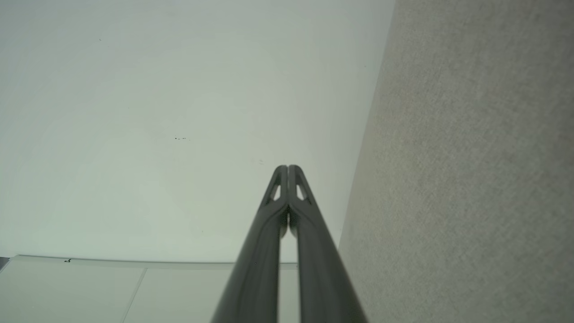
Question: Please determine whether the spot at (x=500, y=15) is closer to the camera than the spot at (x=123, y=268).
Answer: Yes

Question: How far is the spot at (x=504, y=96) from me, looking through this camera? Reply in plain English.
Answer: Depth: 5.4 inches.

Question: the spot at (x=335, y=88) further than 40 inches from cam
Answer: No

